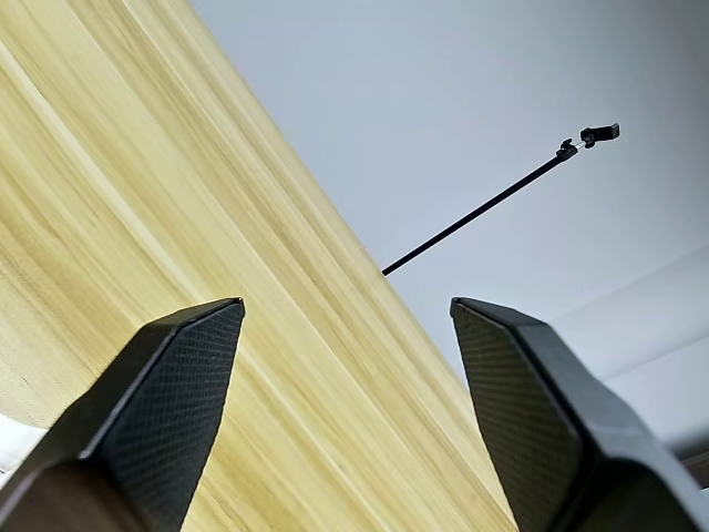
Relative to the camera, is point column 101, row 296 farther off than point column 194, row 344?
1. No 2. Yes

2

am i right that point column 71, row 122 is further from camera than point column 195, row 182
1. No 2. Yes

1

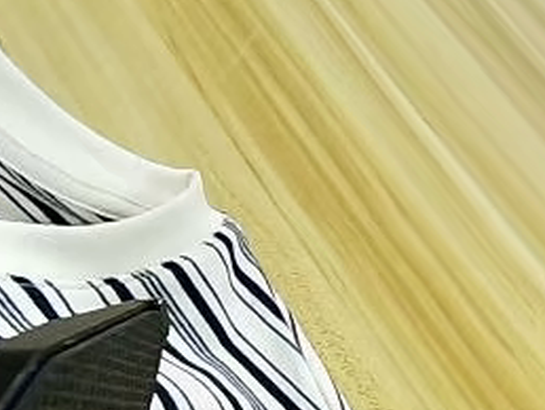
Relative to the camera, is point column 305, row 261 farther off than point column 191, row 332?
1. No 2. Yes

2

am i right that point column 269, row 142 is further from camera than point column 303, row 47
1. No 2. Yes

1

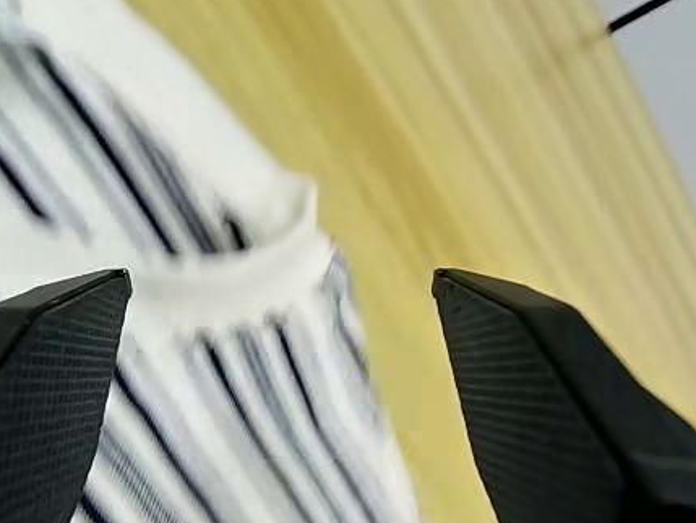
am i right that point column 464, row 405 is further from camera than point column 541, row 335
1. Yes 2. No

1

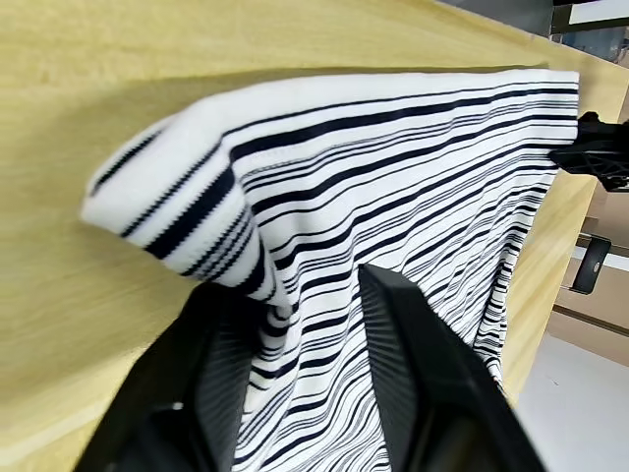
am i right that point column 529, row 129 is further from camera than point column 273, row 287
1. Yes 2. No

1

